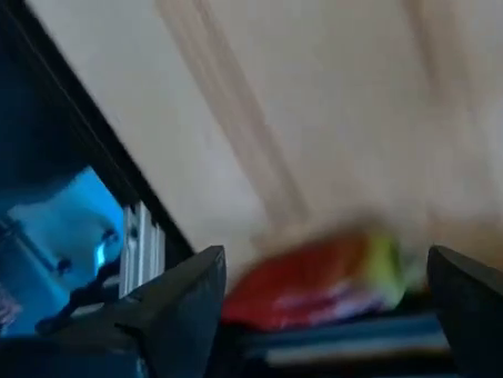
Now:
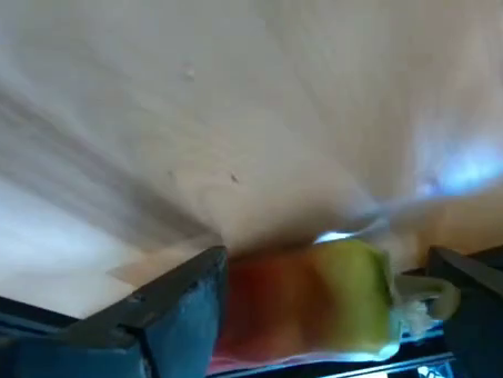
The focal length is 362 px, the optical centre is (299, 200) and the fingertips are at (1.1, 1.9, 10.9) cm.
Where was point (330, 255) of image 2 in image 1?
[371, 239]
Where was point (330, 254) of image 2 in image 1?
[371, 239]
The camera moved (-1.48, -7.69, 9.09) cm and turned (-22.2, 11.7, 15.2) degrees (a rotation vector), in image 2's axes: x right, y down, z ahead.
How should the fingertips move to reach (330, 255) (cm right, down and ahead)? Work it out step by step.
In image 1: (371, 239)
Lens distortion: small
With the camera's turn undone = (371, 239) rotated by (22.2, -11.7, -15.2) degrees = (286, 87)
Disparity in y = 87 - 255 = -168 px
Pixels from centre = 87 - 200 = -113 px
Depth = (focal length * move down - pixels from centre * move ahead) / disparity = (362 * (-7.69) - (-113) * 9.09) / (-168) = (-2783.78 - (-1027.17)) / (-168) = -1756.61 / (-168) = 10.5 cm
Right of the camera = (x - centre x) * depth / focal length = (330 - 299) * 10.5 / 362 = 0.9 cm
Down from the camera = (y - centre y) * depth / focal length = (255 - 200) * 10.5 / 362 = 1.6 cm
From the fingertips = (right, down, depth) - fingertips = (0.9, 1.6, 10.5) - (1.1, 1.9, 10.9) = (-0.2, -0.3, -0.4) cm
If I closed now, would that point be between the fingertips? yes
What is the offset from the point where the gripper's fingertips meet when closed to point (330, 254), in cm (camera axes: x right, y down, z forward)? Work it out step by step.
In image 1: (371, 239)
Lens distortion: small
With the camera's turn undone = (371, 239) rotated by (22.2, -11.7, -15.2) degrees = (286, 87)
Disparity in y = 87 - 254 = -167 px
Pixels from centre = 87 - 200 = -113 px
Depth = (focal length * move down - pixels from centre * move ahead) / disparity = (362 * (-7.69) - (-113) * 9.09) / (-167) = (-2783.78 - (-1027.17)) / (-167) = -1756.61 / (-167) = 10.5 cm
Right of the camera = (x - centre x) * depth / focal length = (330 - 299) * 10.5 / 362 = 0.9 cm
Down from the camera = (y - centre y) * depth / focal length = (254 - 200) * 10.5 / 362 = 1.6 cm
From the fingertips = (right, down, depth) - fingertips = (0.9, 1.6, 10.5) - (1.1, 1.9, 10.9) = (-0.2, -0.3, -0.4) cm
If I closed now, would that point be between the fingertips? yes
